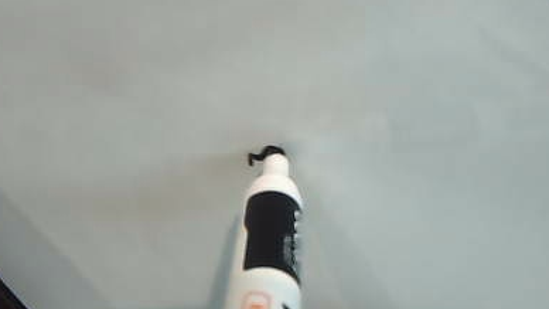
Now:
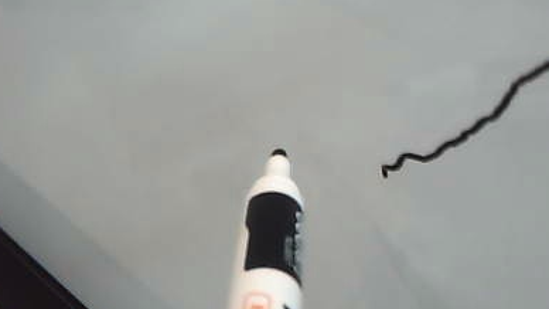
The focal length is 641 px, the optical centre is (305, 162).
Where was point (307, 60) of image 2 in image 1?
[182, 33]
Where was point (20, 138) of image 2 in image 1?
out of view
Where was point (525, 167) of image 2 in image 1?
[379, 182]
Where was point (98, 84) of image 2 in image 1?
out of view
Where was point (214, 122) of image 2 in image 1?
[87, 78]
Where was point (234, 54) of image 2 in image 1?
[109, 11]
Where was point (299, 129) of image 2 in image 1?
[171, 102]
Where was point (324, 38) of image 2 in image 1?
[200, 14]
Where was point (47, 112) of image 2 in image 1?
out of view
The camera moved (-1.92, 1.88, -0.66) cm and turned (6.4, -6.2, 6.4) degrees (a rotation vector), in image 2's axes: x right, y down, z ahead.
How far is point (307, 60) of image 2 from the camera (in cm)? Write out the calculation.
Match in image 1: (182, 33)
Lens distortion: small
Corrected for the turn = (182, 33) rotated by (-6.4, 6.2, -6.4) degrees = (245, 118)
Disparity in x = 245 - 307 = -62 px
Pixels from centre = 245 - 305 = -60 px
Depth = (focal length * move right - pixels from centre * move ahead) / disparity = (641 * (-1.92) - (-60) * (-0.66)) / (-62) = (-1230.72 - 39.6) / (-62) = -1270.32 / (-62) = 20.5 cm
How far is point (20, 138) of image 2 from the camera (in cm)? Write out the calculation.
Match in image 1: out of view, so can't triangulate
Depth ~ 36.0 cm
